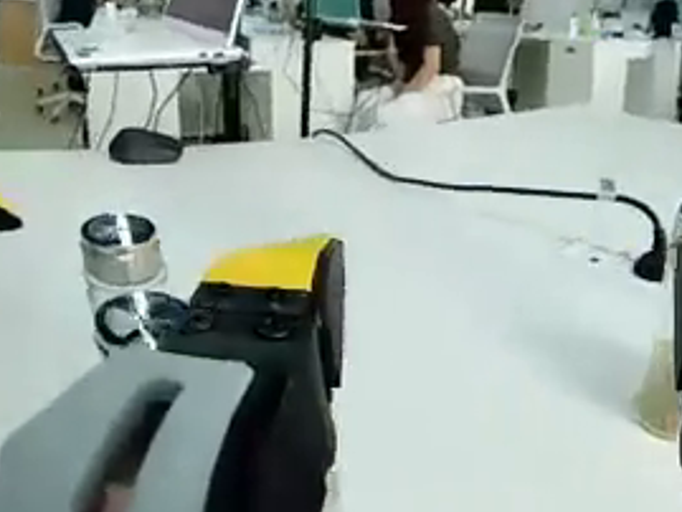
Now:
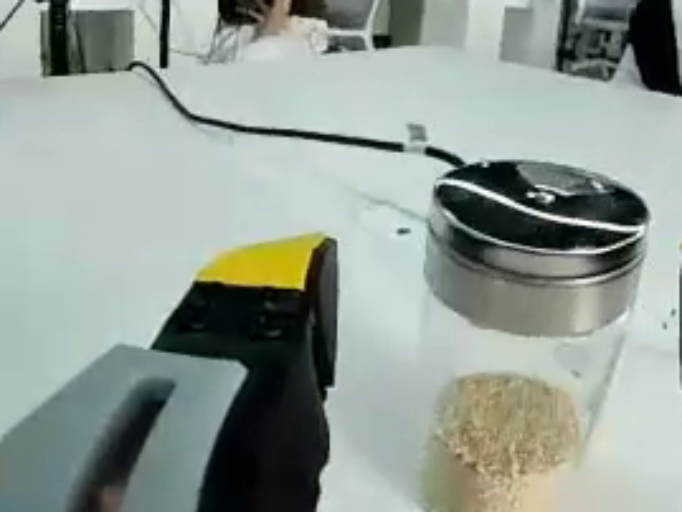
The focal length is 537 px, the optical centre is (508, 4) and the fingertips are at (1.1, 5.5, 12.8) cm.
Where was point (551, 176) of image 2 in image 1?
out of view
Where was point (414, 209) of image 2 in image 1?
[608, 245]
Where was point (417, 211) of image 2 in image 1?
[610, 246]
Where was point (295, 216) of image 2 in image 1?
[512, 255]
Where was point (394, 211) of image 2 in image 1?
[587, 247]
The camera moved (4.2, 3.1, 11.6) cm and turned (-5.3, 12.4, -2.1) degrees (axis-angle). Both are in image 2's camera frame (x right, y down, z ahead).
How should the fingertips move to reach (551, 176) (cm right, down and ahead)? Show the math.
In image 1: out of view, so can't triangulate
Estimated depth ≈ 13.7 cm
Right of the camera ≈ 1.1 cm
Down from the camera ≈ 4.6 cm
From the fingertips = (right, down, depth) - fingertips = (1.1, 4.6, 13.7) - (1.1, 5.5, 12.8) = (0.0, -0.9, 0.9) cm
Between the fingers? maybe
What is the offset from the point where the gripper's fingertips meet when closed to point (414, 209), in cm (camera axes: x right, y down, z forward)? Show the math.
In image 1: (608, 245)
Lens distortion: too large to triangulate
Estimated depth ≈ 35.7 cm
Right of the camera ≈ -6.6 cm
Down from the camera ≈ 14.5 cm
From the fingertips = (right, down, depth) - fingertips = (-6.6, 14.5, 35.7) - (1.1, 5.5, 12.8) = (-7.7, 9.0, 22.9) cm
Between the fingers? no
